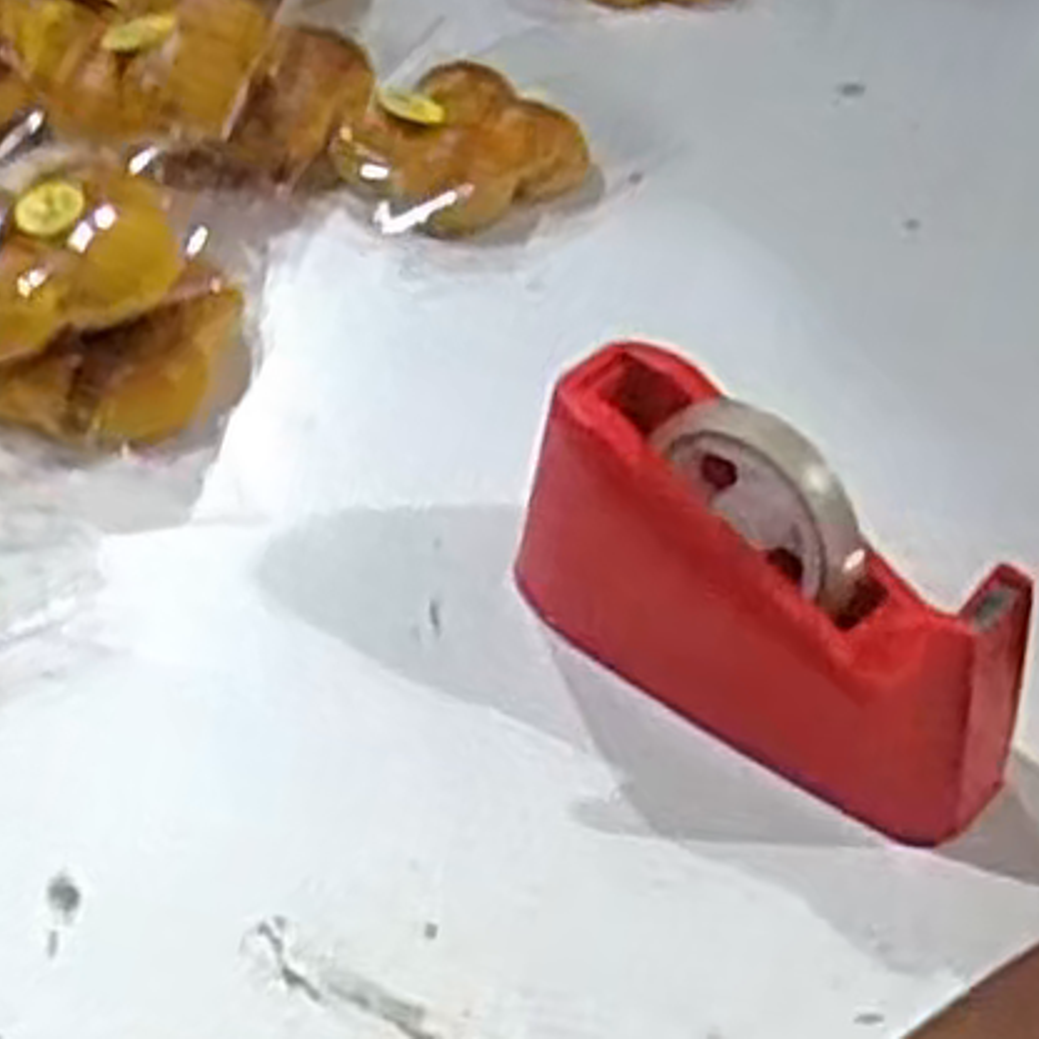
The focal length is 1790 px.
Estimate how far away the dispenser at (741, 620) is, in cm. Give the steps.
Edge pixels: (540, 443), (1013, 742)
Physical span ≈ 21.1 cm
Span in the image = sqrt((1013 - 540)^2 + (742 - 443)^2) = 560 px
Distance = focal length * physical span / span in the image = 1790 * 21.1 / 560 = 67.4 cm
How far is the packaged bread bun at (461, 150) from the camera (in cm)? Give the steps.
Edge pixels: (357, 190), (556, 106)
Physical span ≈ 11.4 cm
Span in the image = sqrt((556 - 357)^2 + (190 - 106)^2) = 216 px
Distance = focal length * physical span / span in the image = 1790 * 11.4 / 216 = 94.5 cm
